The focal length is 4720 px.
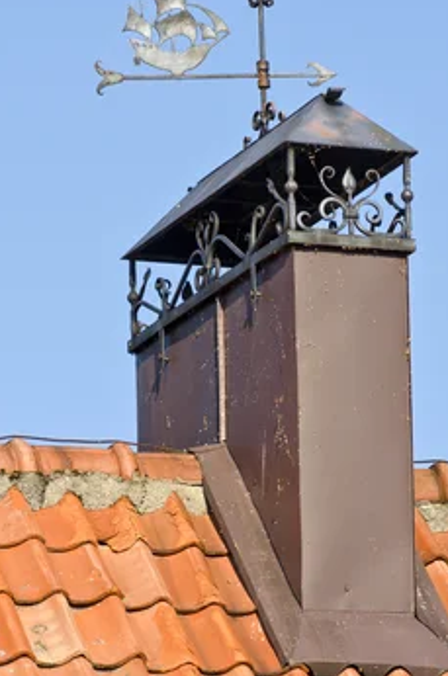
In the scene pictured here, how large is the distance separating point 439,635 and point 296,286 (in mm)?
1372

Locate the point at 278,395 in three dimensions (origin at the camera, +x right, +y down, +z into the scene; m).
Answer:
(0.19, 0.20, 16.64)

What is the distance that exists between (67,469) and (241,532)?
65cm

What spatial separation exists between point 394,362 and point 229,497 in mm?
760

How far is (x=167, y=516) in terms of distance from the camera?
1651cm

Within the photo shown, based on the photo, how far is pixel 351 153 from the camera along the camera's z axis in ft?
56.9

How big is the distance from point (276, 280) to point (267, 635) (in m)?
1.57

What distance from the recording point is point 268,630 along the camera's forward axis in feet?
51.8

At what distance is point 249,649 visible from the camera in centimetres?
1565

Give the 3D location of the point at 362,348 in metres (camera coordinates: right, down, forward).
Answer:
(0.49, 0.04, 16.66)

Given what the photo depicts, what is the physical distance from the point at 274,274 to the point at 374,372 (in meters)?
0.55

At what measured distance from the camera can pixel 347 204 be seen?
1699 cm

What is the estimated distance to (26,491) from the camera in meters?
16.2

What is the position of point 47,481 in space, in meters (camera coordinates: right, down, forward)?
(-0.61, 0.50, 16.36)

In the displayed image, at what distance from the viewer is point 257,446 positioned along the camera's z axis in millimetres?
16871

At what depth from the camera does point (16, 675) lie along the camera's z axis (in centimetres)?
1462

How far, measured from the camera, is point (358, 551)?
639 inches

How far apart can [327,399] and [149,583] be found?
3.68 ft
